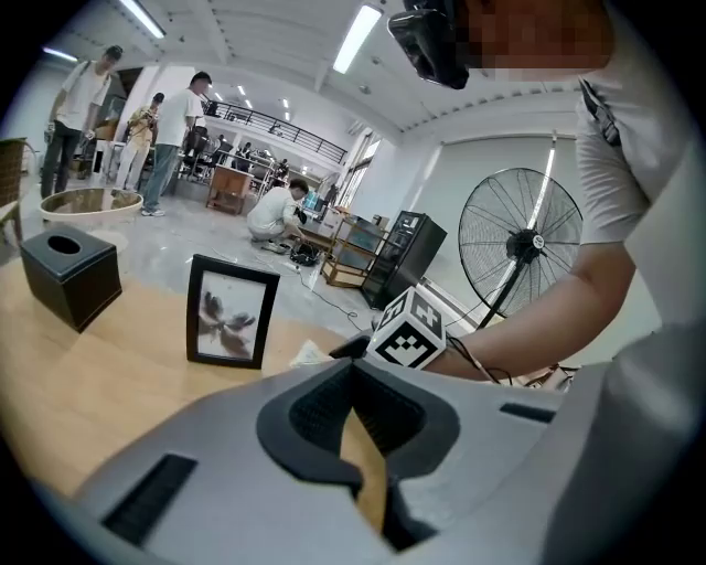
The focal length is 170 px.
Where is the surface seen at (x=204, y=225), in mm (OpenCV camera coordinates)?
(-1810, -638, 1618)

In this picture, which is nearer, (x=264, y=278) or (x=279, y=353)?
(x=264, y=278)

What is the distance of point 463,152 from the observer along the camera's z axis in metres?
1.724

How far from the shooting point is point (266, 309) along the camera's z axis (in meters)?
0.211

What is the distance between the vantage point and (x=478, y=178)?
4.977 ft

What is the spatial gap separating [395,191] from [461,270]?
1.828 metres

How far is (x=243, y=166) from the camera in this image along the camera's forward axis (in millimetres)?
2650

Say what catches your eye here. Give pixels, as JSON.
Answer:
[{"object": "black tissue box", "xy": [70, 277]}]

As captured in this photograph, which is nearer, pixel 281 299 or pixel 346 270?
pixel 281 299

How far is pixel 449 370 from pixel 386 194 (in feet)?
10.528

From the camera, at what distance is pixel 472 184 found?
5.194ft

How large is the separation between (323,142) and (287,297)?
6315 millimetres

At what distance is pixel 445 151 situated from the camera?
202.9 centimetres

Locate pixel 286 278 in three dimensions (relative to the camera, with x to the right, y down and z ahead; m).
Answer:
(-0.592, 0.017, 1.477)

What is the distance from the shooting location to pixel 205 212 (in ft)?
6.661

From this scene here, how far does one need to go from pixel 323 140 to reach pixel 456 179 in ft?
17.580

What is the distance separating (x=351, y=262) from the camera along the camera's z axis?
226.0 cm

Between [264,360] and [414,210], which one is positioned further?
[414,210]
